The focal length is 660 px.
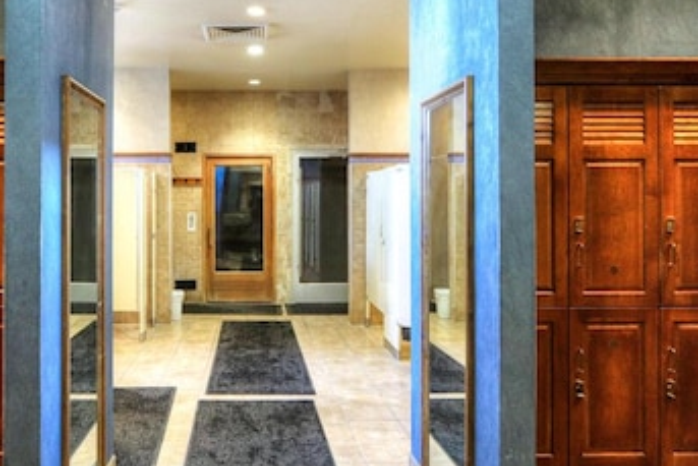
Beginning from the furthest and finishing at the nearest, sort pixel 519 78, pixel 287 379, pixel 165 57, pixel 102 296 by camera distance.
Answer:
pixel 165 57
pixel 287 379
pixel 102 296
pixel 519 78

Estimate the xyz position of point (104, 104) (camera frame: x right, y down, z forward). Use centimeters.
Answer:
(-121, -64, 309)

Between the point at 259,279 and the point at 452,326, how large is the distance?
7.23 m

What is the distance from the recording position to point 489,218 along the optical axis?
2480mm

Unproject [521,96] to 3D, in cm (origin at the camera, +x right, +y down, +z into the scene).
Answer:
(59, -48, 238)

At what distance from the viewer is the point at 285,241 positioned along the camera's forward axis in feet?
32.4

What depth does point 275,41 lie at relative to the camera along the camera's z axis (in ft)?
21.6

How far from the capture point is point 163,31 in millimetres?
6001

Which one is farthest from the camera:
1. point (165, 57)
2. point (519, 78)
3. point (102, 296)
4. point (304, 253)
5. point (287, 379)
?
point (304, 253)

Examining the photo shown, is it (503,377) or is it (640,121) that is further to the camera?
(640,121)

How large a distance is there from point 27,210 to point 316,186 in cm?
785

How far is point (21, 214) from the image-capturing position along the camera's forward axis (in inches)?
84.3

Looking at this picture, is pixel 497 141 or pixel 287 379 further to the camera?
pixel 287 379

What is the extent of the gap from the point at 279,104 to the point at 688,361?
7.25 m

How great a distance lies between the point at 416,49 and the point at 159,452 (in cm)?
282

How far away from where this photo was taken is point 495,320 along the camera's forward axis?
2456mm

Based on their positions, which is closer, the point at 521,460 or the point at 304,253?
the point at 521,460

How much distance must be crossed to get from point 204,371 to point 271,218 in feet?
13.4

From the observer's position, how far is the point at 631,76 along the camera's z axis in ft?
10.4

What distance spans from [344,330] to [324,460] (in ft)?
13.3

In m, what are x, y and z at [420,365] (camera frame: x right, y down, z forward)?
(0.34, 0.66, 3.43)

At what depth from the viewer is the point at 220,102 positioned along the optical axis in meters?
9.49

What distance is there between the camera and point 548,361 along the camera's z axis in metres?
3.19
